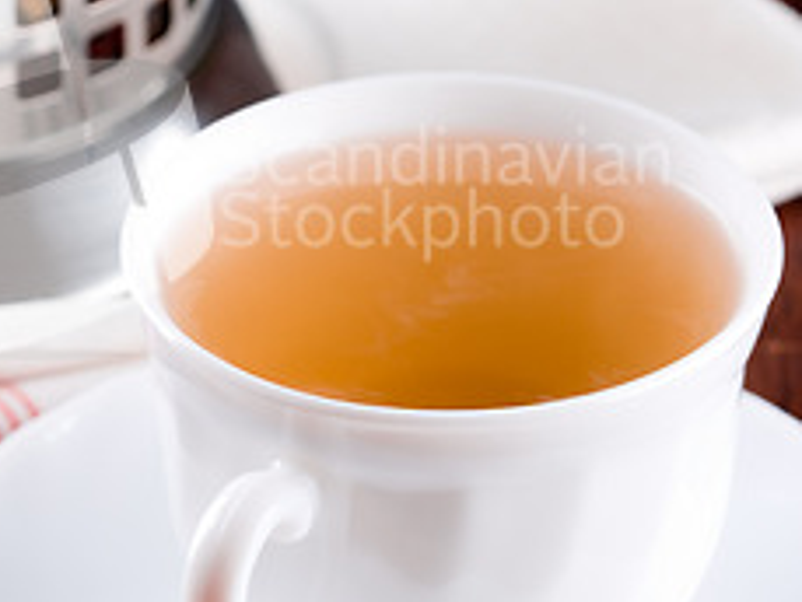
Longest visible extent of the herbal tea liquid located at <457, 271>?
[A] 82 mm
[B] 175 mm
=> [A]
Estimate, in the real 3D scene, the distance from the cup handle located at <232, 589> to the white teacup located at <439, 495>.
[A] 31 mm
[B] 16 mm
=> [A]
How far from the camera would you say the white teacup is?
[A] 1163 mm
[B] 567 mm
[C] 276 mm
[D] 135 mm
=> [B]
